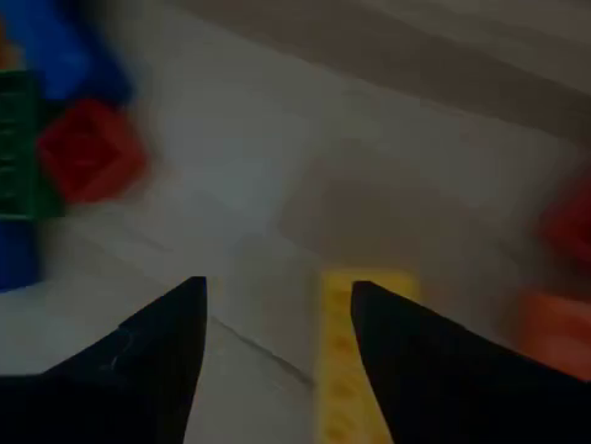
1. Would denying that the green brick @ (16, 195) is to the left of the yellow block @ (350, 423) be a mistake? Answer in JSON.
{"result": "yes"}
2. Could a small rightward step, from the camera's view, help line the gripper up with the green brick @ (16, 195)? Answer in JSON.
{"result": "no"}
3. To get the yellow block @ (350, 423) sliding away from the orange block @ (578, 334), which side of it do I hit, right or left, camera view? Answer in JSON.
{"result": "right"}
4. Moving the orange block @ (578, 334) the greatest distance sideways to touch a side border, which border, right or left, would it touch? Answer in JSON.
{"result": "left"}
